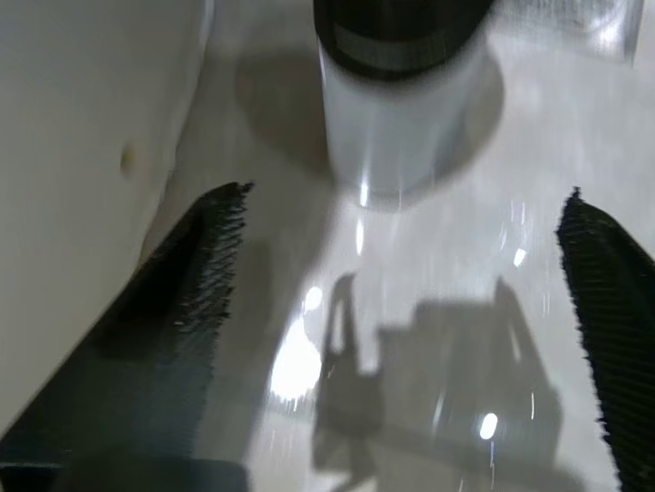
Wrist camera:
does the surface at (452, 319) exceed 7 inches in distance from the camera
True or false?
true
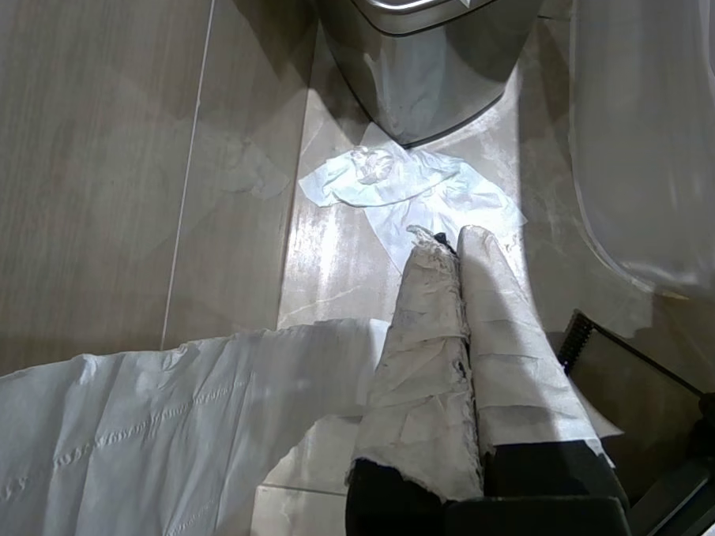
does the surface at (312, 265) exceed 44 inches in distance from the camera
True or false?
false
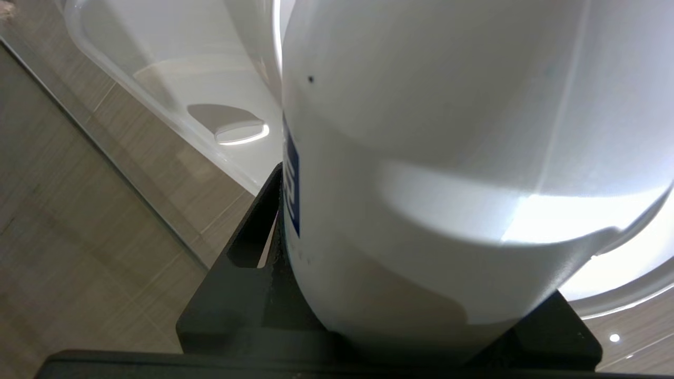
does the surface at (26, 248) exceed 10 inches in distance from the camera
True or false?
true
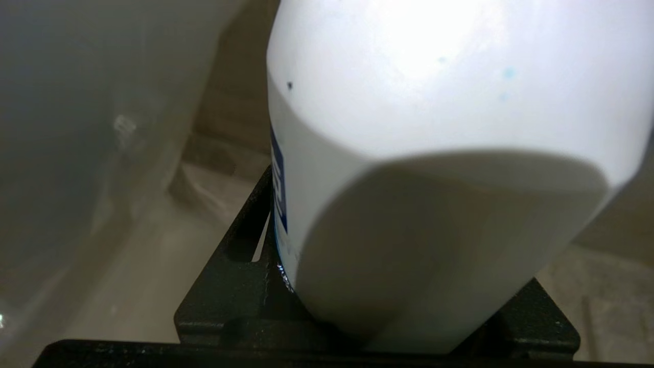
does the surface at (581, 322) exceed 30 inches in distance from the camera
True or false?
false
